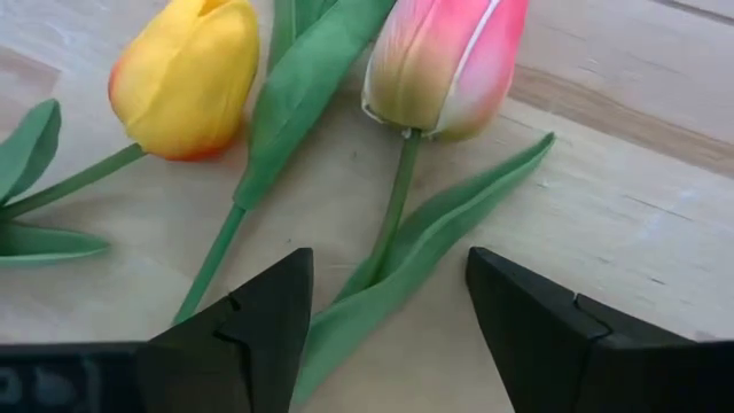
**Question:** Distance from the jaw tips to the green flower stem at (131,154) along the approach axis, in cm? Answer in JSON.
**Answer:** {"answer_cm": 1.4}

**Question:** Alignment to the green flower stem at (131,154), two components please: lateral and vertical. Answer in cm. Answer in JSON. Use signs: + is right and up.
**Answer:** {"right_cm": -8.1, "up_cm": 3.0}

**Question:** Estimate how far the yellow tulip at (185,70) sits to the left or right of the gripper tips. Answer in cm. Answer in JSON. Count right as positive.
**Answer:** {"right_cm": -5.6}

